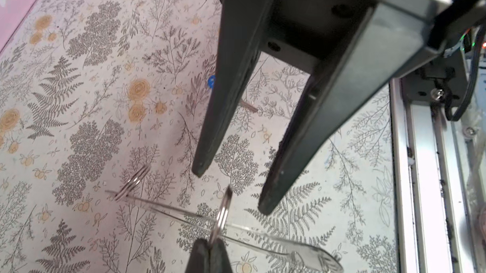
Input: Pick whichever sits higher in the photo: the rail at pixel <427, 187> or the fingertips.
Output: the rail at pixel <427, 187>
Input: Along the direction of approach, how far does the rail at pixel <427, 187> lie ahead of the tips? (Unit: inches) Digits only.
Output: 6.6
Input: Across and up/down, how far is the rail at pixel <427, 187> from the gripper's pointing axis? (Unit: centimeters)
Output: 25.2 to the right; 13.4 down
